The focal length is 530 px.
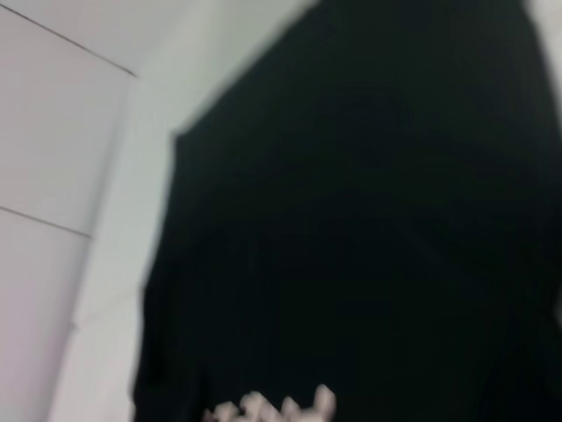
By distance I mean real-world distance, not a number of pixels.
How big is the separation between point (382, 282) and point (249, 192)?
0.220 m

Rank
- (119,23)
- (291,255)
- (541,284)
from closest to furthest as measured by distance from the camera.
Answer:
(541,284)
(291,255)
(119,23)

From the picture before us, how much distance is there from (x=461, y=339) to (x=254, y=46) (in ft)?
1.576

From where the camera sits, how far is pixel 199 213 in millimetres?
611

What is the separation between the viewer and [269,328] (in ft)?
1.404

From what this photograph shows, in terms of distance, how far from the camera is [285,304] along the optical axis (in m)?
0.422

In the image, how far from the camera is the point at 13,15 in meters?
1.044

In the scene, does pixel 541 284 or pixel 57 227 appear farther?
pixel 57 227

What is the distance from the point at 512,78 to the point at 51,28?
985 millimetres

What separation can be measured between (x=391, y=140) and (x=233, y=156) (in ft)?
0.802

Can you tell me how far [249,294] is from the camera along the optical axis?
0.467 m

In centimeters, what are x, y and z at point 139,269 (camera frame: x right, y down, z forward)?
(-19.2, 7.5, 69.7)

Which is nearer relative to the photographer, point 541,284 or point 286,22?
point 541,284

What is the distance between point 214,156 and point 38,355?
52.2 centimetres

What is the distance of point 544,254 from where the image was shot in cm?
26.9

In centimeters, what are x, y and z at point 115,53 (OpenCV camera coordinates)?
(-35.2, -32.9, 110.8)

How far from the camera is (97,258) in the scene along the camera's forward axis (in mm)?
858

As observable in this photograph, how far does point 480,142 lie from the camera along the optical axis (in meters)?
0.325

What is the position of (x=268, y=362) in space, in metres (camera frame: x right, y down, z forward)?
(-0.014, 0.117, 0.415)

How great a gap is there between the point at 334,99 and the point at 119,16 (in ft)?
2.344

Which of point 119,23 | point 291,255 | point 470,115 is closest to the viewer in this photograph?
point 470,115

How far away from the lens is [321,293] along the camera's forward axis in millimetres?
392

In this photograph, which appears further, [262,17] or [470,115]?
[262,17]
